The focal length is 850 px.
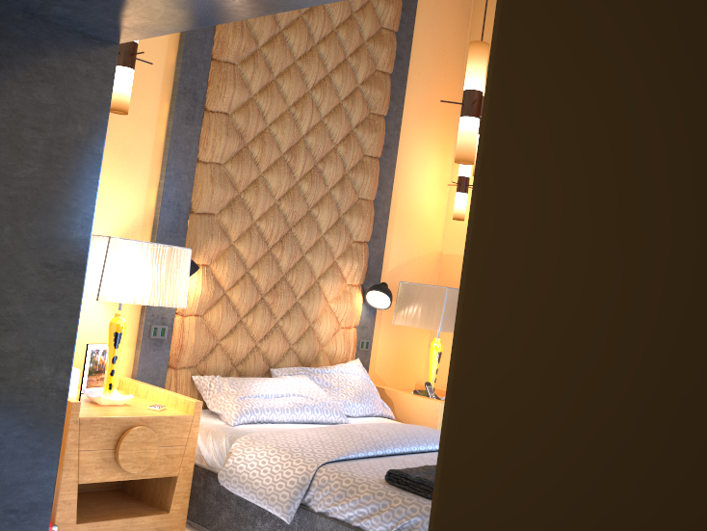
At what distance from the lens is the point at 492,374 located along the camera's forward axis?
513 mm

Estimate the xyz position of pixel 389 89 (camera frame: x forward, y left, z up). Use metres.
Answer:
(5.86, -0.25, 1.21)

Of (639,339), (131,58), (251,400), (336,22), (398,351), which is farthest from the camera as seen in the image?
(398,351)

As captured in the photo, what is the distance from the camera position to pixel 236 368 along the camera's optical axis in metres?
5.11

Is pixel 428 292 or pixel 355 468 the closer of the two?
pixel 355 468

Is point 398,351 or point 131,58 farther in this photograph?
point 398,351

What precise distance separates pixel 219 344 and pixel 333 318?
931mm

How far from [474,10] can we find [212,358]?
3.48m

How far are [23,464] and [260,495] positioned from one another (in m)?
1.27

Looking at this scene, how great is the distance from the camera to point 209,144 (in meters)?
4.80

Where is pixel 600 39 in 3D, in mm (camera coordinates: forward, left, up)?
(489, -140, 129)

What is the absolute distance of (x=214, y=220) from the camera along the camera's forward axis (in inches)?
192

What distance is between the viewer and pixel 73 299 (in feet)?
9.86

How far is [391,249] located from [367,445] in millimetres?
2196

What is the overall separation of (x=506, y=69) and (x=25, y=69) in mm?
2622

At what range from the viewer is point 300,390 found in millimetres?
4999

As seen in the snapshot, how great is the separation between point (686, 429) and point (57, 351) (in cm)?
282

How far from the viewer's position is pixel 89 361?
169 inches

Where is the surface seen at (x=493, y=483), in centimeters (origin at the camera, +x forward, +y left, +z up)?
(50, -8, -13)

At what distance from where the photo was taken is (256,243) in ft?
16.7

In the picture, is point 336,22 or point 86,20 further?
point 336,22

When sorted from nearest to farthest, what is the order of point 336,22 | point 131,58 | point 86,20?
point 86,20
point 131,58
point 336,22

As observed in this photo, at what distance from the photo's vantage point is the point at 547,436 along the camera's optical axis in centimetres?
48
